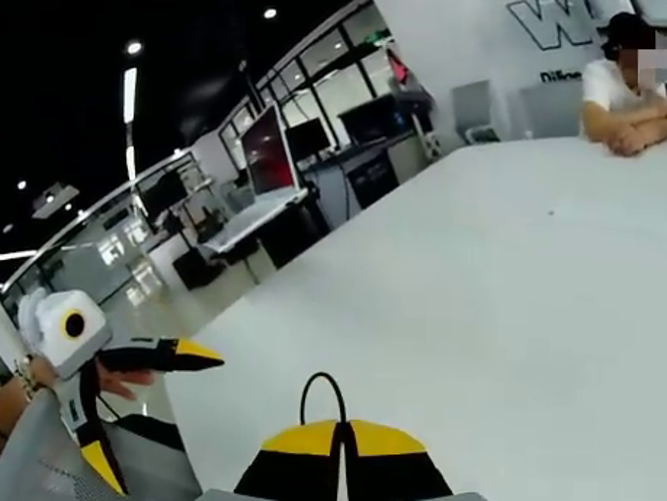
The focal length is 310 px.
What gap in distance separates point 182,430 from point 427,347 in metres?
0.318

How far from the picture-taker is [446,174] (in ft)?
2.618

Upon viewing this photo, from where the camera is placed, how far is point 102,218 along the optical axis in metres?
4.341

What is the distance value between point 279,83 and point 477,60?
3.300 meters

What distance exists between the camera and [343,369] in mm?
310

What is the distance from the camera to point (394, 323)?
346 millimetres

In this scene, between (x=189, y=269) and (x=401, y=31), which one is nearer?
(x=401, y=31)

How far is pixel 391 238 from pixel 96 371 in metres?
0.503

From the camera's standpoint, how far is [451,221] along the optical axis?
1.711 ft

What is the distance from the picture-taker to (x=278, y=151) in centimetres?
73.8

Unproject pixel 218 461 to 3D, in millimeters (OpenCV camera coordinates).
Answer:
(-122, 216, 248)

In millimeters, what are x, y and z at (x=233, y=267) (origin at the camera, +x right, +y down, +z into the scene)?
(-1230, 204, 3629)

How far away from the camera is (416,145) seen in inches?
95.17

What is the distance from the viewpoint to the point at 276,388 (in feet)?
1.063

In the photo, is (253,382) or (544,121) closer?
(253,382)

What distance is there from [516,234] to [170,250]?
393.2 cm

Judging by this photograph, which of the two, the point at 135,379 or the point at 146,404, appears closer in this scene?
the point at 135,379

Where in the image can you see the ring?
[321,400]
